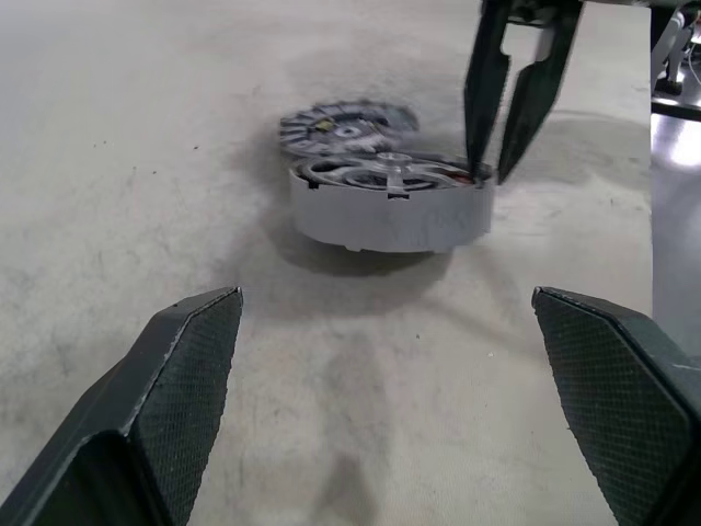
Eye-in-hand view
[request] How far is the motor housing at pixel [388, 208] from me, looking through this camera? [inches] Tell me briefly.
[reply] Close to 7.1 in.
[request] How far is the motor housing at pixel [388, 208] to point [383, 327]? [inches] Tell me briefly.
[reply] Somewhere around 2.0 in.
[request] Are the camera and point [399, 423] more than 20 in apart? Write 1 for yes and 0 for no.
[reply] 0
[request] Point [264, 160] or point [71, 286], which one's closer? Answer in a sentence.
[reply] That would be point [71, 286].
